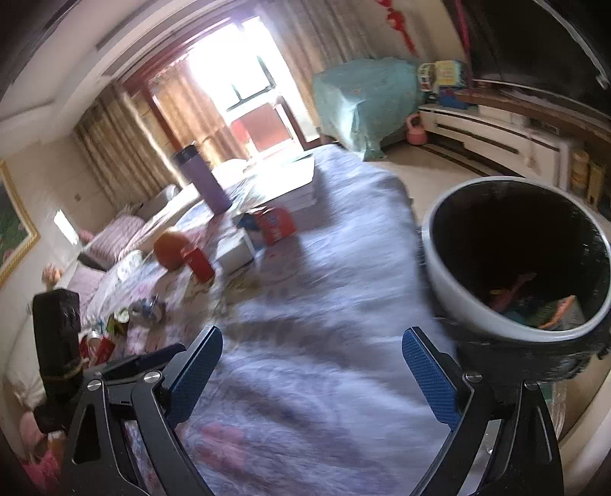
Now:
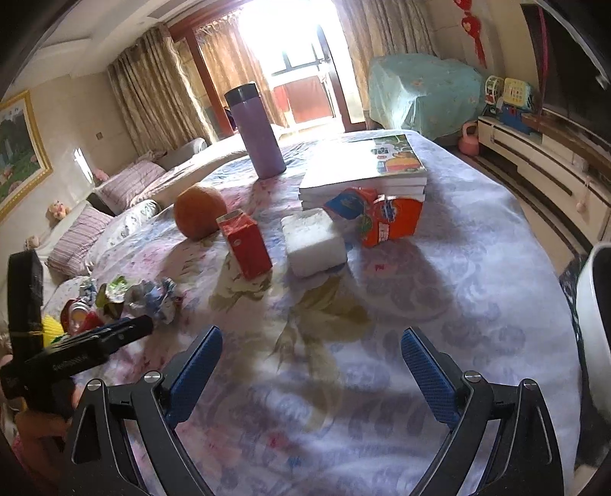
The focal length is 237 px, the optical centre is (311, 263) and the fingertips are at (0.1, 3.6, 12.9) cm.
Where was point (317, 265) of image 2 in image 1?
[236, 263]
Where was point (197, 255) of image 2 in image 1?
[173, 279]
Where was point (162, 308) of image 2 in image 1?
[152, 311]
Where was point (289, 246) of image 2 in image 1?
[217, 256]
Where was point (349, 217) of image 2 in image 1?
[256, 229]
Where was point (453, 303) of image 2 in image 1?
[305, 264]
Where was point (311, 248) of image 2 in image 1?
[228, 254]
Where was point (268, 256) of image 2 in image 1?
[211, 267]
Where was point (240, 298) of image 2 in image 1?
[197, 294]
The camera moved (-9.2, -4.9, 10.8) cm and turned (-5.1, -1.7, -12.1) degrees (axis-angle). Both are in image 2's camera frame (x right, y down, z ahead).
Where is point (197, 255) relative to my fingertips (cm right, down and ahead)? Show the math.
Same point in image 1: (173, 279)
Lens distortion: too large to triangulate
Depth ≈ 29.4 cm
Right of the camera ≈ -15.4 cm
Down from the camera ≈ -1.0 cm
From the fingertips = (right, down, depth) - fingertips = (-15.4, -1.0, 29.4) - (0.1, 3.6, 12.9) = (-15.5, -4.6, 16.5) cm
Would the fingertips close on that exact spot? no
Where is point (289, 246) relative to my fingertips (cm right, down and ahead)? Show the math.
Same point in image 1: (217, 256)
Lens distortion: too large to triangulate
Depth ≈ 19.7 cm
Right of the camera = (x - centre x) · depth / focal length = (289 - 311) · 19.7 / 237 = -1.8 cm
Down from the camera = (y - centre y) · depth / focal length = (246 - 263) · 19.7 / 237 = -1.4 cm
From the fingertips = (right, down, depth) - fingertips = (-1.8, -1.4, 19.7) - (0.1, 3.6, 12.9) = (-1.9, -5.0, 6.8) cm
Would the fingertips close on that exact spot? no
